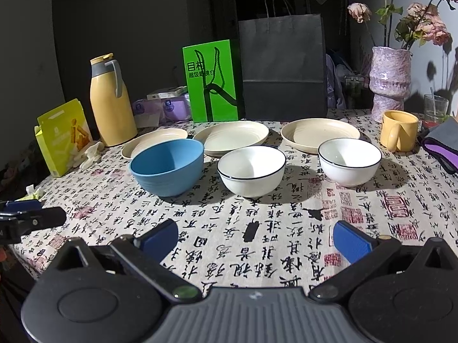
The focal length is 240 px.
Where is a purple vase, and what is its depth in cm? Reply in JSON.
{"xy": [390, 73], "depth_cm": 58.7}
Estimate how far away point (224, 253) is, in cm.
31.0
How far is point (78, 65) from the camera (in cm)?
280.8
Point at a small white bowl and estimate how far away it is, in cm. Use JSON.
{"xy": [342, 153], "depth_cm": 45.4}
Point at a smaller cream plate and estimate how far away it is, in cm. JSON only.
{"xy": [306, 134], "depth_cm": 63.2}
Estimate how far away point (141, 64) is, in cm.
284.7
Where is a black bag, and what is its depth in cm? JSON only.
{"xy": [283, 50], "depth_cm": 64.3}
